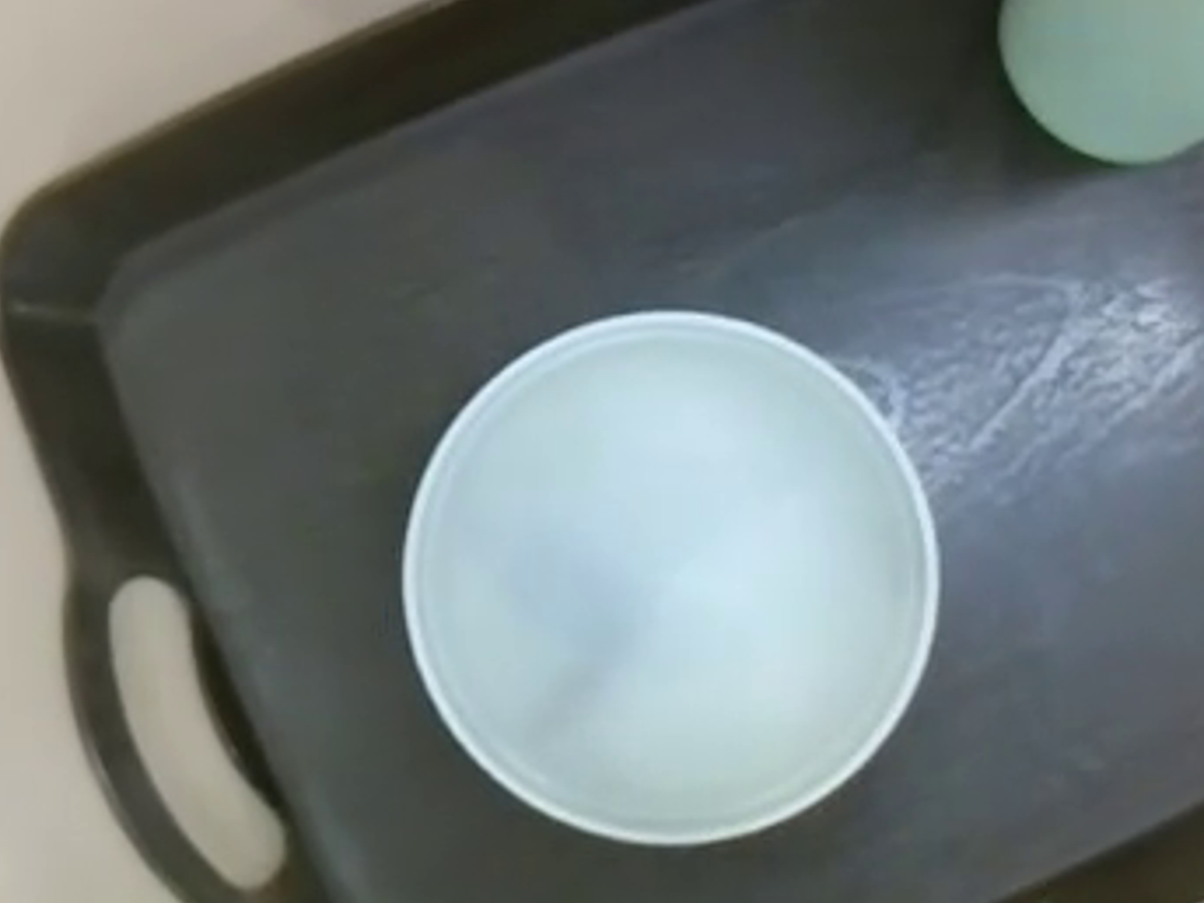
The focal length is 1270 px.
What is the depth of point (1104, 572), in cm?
33.3
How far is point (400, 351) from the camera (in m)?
0.316
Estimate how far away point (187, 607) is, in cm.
31.4
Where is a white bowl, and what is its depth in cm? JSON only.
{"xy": [670, 551], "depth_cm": 30.3}
